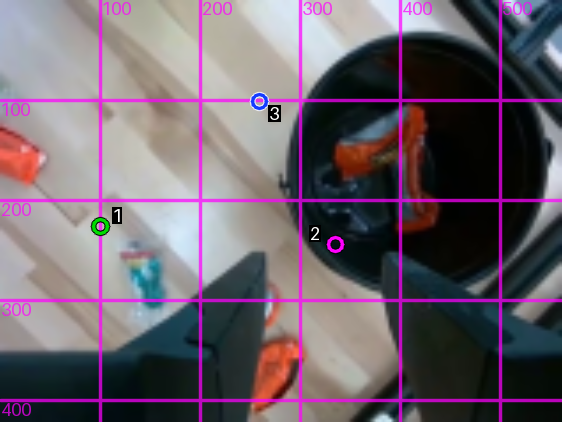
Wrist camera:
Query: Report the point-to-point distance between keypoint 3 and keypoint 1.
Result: 0.166 m
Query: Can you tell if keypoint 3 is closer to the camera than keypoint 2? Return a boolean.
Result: False
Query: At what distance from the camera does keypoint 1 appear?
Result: 0.318 m
